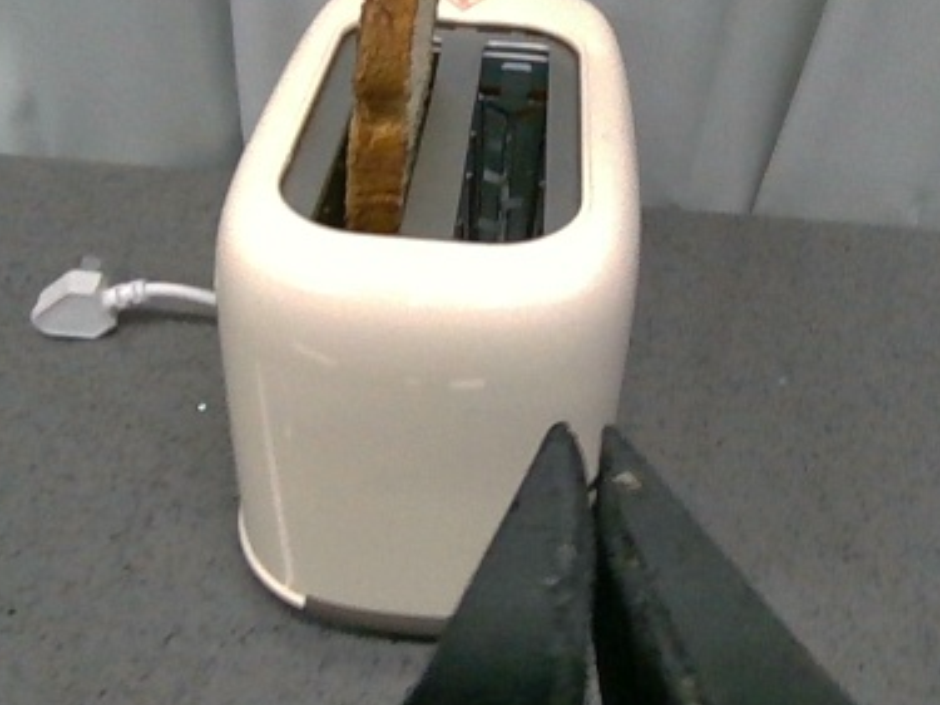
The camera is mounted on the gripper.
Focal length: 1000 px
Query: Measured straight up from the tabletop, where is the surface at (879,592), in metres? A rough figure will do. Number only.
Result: 0.00
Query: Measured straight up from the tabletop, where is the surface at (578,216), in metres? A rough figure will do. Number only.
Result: 0.16
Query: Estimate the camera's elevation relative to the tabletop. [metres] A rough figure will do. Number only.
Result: 0.32
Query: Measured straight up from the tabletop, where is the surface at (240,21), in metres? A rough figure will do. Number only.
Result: 0.10
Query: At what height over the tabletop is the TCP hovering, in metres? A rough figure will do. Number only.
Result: 0.25
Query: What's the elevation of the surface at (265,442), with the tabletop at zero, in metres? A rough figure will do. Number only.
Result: 0.09
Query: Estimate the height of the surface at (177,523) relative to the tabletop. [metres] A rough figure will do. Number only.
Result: 0.00
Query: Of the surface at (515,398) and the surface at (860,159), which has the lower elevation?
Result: surface at (860,159)
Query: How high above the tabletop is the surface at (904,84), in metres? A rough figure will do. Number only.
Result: 0.10
